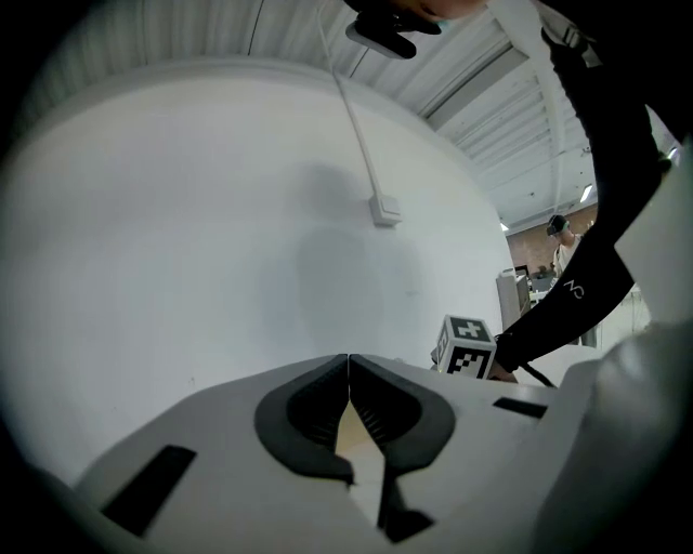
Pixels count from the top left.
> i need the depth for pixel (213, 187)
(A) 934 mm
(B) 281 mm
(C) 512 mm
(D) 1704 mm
(B) 281 mm
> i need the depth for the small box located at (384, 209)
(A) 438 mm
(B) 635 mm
(A) 438 mm
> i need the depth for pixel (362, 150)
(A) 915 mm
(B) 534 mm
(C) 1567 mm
(B) 534 mm
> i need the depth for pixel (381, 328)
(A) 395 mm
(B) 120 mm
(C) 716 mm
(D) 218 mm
(A) 395 mm
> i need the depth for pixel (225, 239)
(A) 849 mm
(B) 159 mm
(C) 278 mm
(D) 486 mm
(C) 278 mm
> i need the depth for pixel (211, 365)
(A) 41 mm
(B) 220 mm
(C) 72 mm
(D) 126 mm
(B) 220 mm
